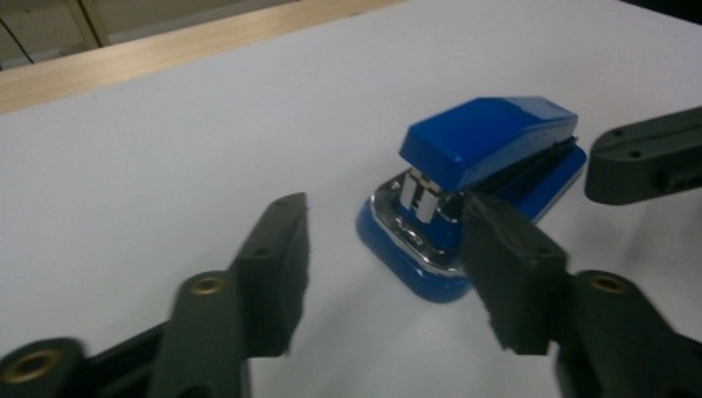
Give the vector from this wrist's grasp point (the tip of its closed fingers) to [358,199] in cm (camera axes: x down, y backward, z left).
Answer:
(-0.7, -6.2, 0.6)

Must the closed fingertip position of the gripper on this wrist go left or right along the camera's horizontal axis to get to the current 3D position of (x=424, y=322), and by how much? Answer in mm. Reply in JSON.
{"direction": "right", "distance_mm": 18}

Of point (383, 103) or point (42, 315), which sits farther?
point (383, 103)

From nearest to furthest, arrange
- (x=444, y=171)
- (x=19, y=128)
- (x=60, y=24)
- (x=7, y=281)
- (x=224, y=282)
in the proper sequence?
1. (x=224, y=282)
2. (x=444, y=171)
3. (x=7, y=281)
4. (x=19, y=128)
5. (x=60, y=24)

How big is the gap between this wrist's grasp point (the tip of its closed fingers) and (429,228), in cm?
3.5

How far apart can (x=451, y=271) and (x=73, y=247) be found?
152mm

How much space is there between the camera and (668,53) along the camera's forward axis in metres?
0.32

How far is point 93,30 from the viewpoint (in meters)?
1.10

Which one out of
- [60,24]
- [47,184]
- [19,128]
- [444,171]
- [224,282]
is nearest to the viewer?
[224,282]

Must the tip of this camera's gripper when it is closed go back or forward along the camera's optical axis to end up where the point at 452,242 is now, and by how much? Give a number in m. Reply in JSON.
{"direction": "forward", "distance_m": 0.026}

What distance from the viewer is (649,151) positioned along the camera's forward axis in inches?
4.54

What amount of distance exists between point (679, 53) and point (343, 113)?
0.32m

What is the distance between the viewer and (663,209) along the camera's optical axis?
18.7cm

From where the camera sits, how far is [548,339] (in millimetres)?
69

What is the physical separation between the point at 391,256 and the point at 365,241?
15 millimetres

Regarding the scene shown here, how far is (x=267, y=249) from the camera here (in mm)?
78

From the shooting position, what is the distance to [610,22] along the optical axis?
357mm

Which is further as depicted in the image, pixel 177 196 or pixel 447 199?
pixel 177 196

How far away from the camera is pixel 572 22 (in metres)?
0.35

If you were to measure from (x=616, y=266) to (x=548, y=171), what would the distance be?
0.05 metres

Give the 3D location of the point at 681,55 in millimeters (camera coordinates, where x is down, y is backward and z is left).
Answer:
(-127, -316, -292)

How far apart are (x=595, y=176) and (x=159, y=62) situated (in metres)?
0.31

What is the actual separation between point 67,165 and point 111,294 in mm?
84

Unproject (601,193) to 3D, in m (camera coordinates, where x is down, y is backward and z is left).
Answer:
(-0.002, -0.125, -0.088)

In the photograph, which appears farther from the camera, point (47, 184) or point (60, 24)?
point (60, 24)

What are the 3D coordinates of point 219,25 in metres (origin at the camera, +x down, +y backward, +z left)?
(-0.165, -0.340, 0.126)

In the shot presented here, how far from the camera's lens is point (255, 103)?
0.22 m
